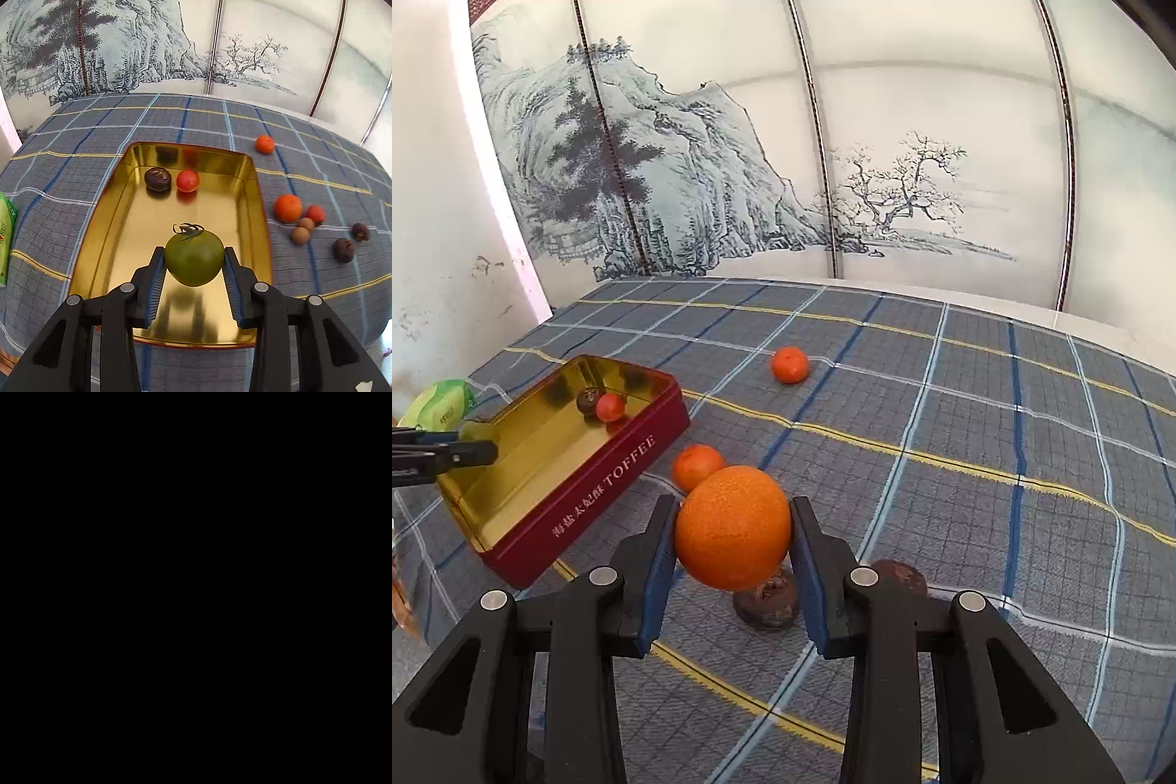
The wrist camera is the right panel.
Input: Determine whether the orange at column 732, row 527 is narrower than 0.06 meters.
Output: yes
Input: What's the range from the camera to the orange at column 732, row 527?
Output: 0.099 meters
